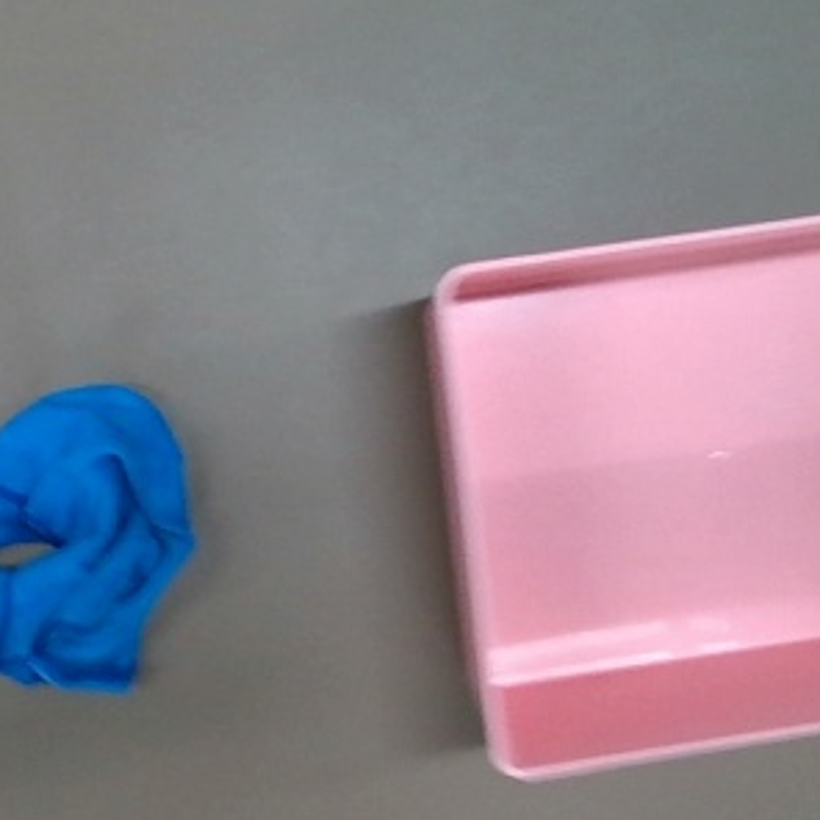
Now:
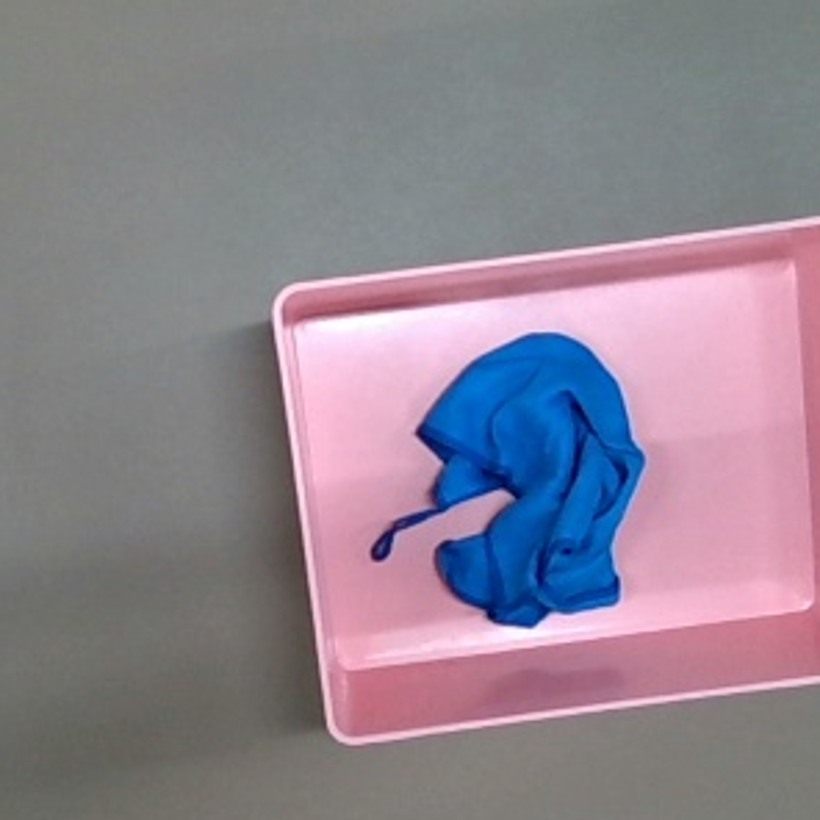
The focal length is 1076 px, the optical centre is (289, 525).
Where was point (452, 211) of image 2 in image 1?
[609, 180]
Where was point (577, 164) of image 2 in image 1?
[747, 125]
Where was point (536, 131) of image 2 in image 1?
[702, 88]
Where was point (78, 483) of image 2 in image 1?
[192, 488]
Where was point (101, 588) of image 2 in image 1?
[217, 603]
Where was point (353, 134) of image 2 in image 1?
[499, 93]
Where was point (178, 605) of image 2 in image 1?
[303, 620]
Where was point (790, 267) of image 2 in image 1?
out of view
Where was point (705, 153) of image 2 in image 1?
out of view
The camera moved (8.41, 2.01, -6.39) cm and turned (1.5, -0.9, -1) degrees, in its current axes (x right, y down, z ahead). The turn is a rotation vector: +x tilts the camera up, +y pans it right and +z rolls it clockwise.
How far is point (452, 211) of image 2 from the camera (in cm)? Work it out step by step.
In image 1: (609, 180)
Lens distortion: small
With the camera's turn undone = (609, 180) rotated by (-1.5, 0.9, 1) degrees = (631, 215)
Disparity in x = 631 - 452 = 179 px
Pixels from centre = 631 - 289 = 342 px
Depth = (focal length * move right - pixels from centre * move ahead) / disparity = (1076 * 8.41 - 342 * (-6.39)) / 179 = (9049.16 - (-2185.38)) / 179 = 11234.54 / 179 = 62.8 cm
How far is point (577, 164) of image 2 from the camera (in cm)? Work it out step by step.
In image 1: (747, 125)
Lens distortion: small
With the camera's turn undone = (747, 125) rotated by (-1.5, 0.9, 1) degrees = (769, 162)
Disparity in x = 769 - 577 = 192 px
Pixels from centre = 769 - 289 = 480 px
Depth = (focal length * move right - pixels from centre * move ahead) / disparity = (1076 * 8.41 - 480 * (-6.39)) / 192 = (9049.16 - (-3067.2)) / 192 = 12116.36 / 192 = 63.1 cm
